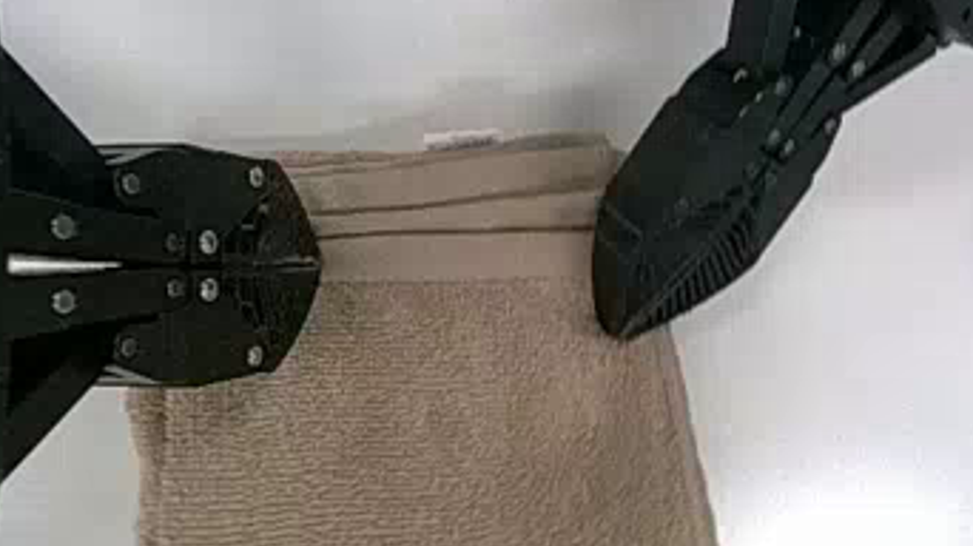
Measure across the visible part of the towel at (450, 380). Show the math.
True span ≈ 18.8 cm
Endpoints: (128, 400), (679, 367)
Span in pixels = √((679 - 128)² + (400 - 367)²) = 552 px
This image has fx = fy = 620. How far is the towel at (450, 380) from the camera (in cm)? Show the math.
Depth = focal length · true span / span in pixels = 620 · 18.8 / 552 = 21.1 cm
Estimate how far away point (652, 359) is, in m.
0.233
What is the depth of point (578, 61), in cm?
24.3
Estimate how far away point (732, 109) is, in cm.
17.3
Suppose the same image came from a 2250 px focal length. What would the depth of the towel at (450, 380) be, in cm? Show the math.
Depth = focal length · true span / span in pixels = 2250 · 18.8 / 552 = 76.6 cm
